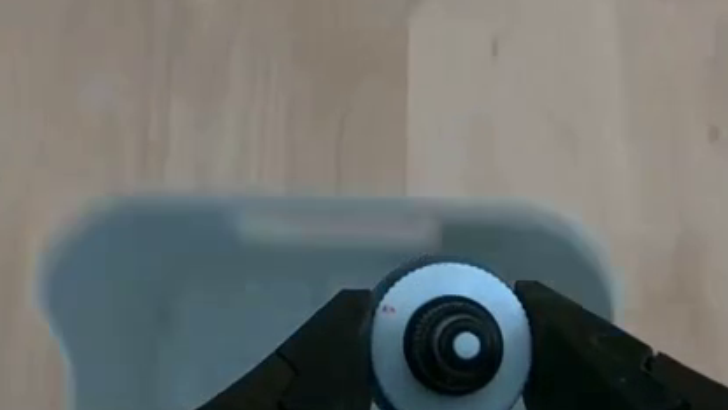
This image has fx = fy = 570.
(1) Find the distance between the surface at column 128, row 344 and the camera. In cm, please. No need to be exact. Leave out the unit.
Solution: 20
(2) Where along the depth axis is the surface at column 451, row 104, counting from the camera in cm? No need to be exact. Leave out the unit.
Solution: 23
(3) distance from camera to the surface at column 600, row 130 in cm? No need to be exact. Leave out the unit.
Solution: 23
(4) What depth does the camera see the surface at column 292, row 318 at in cm? No need to be exact. Leave out the unit.
Solution: 21
